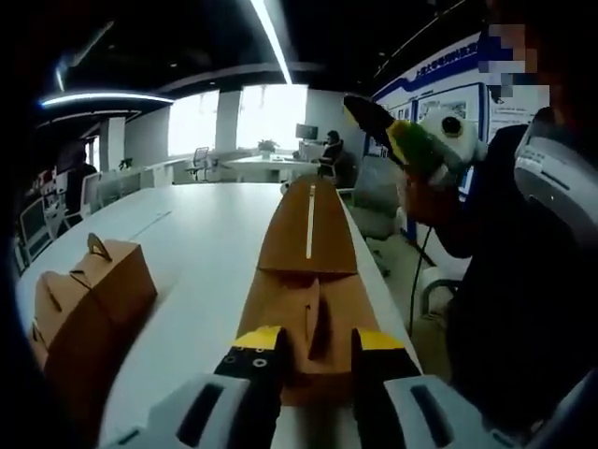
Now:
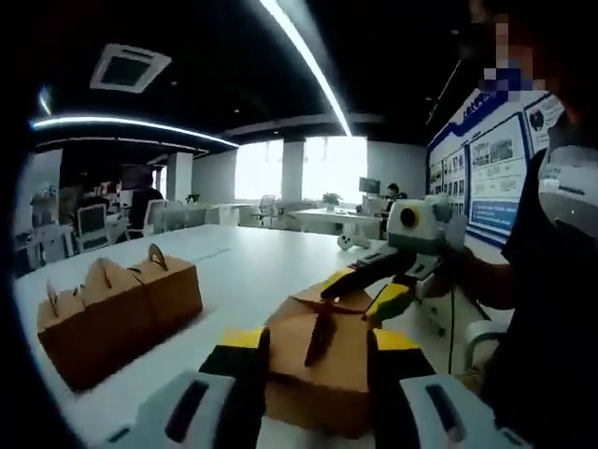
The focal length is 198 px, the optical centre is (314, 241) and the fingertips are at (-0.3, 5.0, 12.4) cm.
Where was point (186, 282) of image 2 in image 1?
[133, 267]
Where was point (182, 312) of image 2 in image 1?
[138, 305]
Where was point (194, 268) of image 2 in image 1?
[139, 249]
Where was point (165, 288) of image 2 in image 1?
[114, 284]
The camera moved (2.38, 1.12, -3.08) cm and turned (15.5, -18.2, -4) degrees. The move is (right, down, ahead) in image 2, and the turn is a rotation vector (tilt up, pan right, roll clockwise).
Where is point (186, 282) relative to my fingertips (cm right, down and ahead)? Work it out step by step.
Same point in image 1: (133, 267)
Lens distortion: too large to triangulate
Depth ≈ 25.1 cm
Right of the camera ≈ -19.5 cm
Down from the camera ≈ 6.2 cm
Offset = (right, down, depth) − fingertips = (-19.5, 6.2, 25.1) − (-0.3, 5.0, 12.4) = (-19.2, 1.2, 12.7) cm
Between the fingers? no
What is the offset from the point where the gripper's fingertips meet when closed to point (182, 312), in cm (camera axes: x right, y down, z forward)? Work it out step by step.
Same point in image 1: (138, 305)
Lens distortion: too large to triangulate
Depth ≈ 24.2 cm
Right of the camera ≈ -20.4 cm
Down from the camera ≈ 11.1 cm
Offset = (right, down, depth) − fingertips = (-20.4, 11.1, 24.2) − (-0.3, 5.0, 12.4) = (-20.1, 6.1, 11.8) cm
Between the fingers? no
